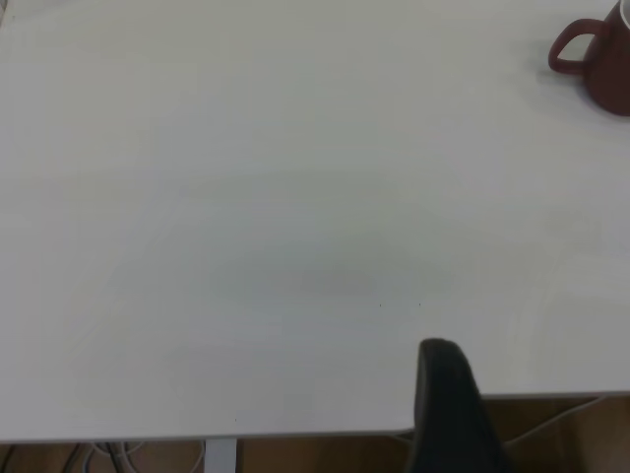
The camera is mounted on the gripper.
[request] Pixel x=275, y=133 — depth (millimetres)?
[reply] about 566 mm
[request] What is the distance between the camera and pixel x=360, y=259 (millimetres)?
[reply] about 508 mm
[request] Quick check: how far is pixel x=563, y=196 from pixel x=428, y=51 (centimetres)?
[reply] about 19.6 cm
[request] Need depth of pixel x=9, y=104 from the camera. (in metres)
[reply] about 0.589 m
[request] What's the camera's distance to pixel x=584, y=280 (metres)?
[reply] about 0.494 m
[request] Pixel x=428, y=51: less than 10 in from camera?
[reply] no
